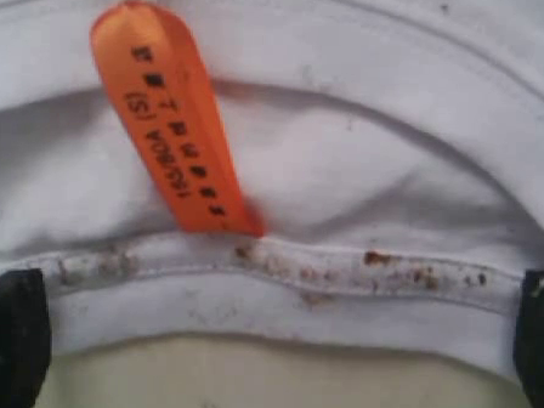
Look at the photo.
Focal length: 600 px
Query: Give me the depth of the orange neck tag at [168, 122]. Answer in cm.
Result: The orange neck tag at [168, 122] sits about 10.7 cm away.
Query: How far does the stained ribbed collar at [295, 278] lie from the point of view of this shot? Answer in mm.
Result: The camera is 129 mm from the stained ribbed collar at [295, 278].
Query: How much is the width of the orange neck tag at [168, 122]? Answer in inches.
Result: Roughly 0.6 in.
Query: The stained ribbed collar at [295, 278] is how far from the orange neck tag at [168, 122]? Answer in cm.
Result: It comes to 4.6 cm.
